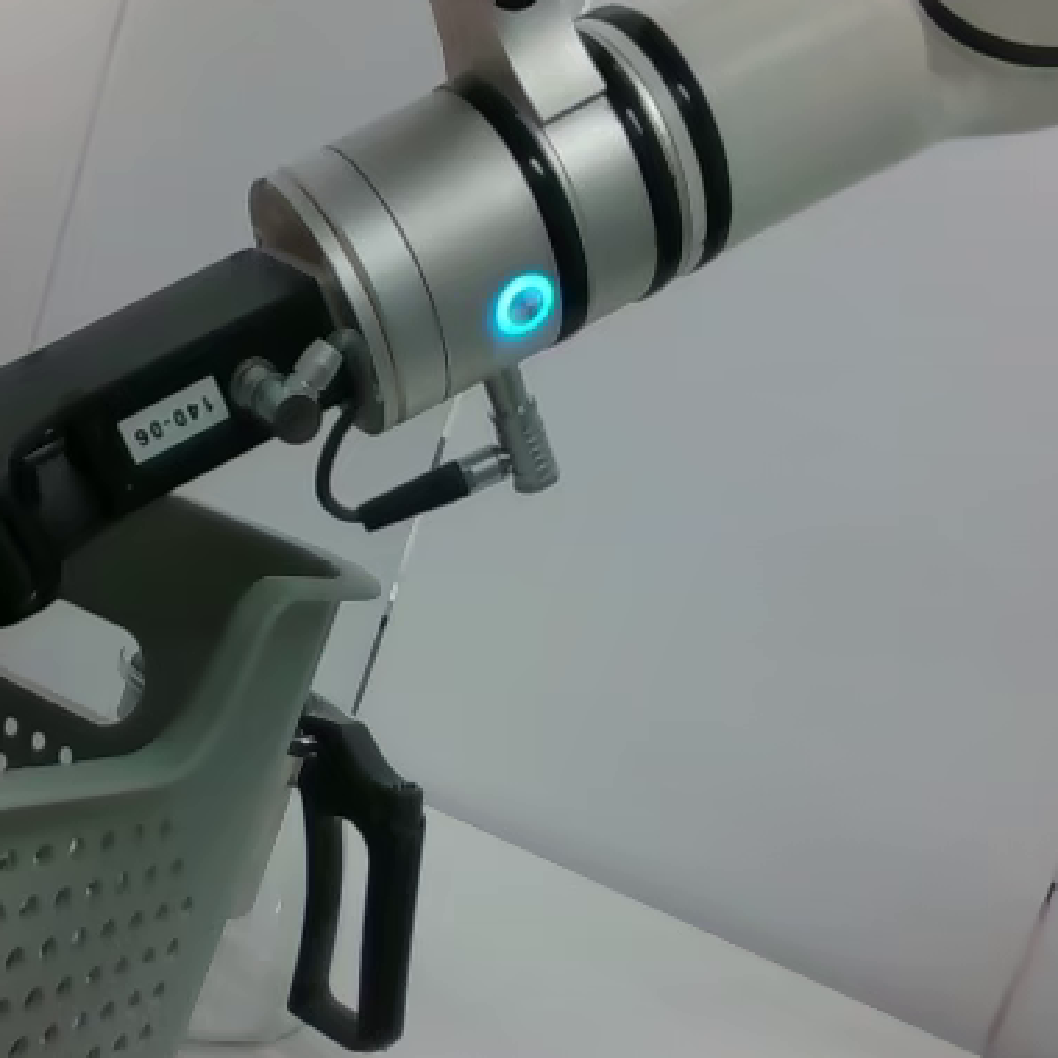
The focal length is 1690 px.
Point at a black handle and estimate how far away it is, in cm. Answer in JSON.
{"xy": [349, 786], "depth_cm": 55.9}
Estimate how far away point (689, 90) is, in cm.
35.8
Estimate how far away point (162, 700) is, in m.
0.426
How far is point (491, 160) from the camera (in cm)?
35.6
